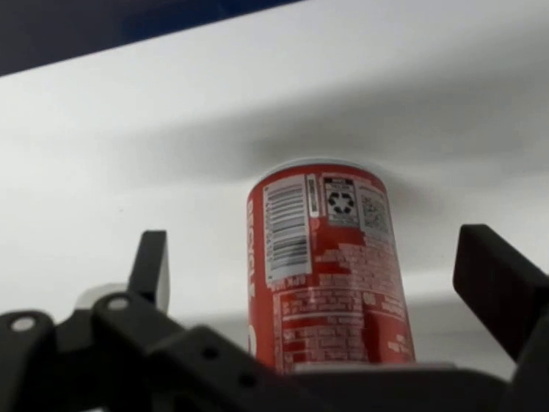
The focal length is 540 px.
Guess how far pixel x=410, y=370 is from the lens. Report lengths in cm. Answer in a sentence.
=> The depth is 9.9 cm.
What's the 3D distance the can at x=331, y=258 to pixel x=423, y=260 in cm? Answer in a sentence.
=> It's about 12.5 cm.
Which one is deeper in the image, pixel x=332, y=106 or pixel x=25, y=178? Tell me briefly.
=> pixel x=25, y=178
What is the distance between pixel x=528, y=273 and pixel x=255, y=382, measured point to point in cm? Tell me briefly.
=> About 8.0 cm.
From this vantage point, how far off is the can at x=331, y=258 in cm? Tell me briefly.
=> Depth: 17.8 cm.
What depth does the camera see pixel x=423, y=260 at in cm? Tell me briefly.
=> 28.8 cm from the camera.
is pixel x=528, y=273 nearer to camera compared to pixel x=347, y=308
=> Yes.
